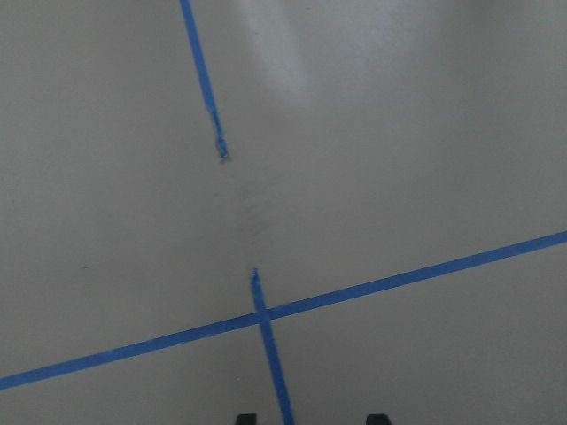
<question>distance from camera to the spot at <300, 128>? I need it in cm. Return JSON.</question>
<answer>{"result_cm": 39.1}</answer>
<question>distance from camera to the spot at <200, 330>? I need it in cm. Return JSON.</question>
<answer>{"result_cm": 35.3}</answer>
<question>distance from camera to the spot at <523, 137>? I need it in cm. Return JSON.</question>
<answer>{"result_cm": 39.0}</answer>
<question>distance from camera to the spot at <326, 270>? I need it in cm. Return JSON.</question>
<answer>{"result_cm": 36.4}</answer>
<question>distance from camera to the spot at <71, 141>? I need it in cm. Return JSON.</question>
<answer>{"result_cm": 38.7}</answer>
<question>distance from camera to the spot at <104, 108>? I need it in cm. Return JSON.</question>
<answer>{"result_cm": 39.4}</answer>
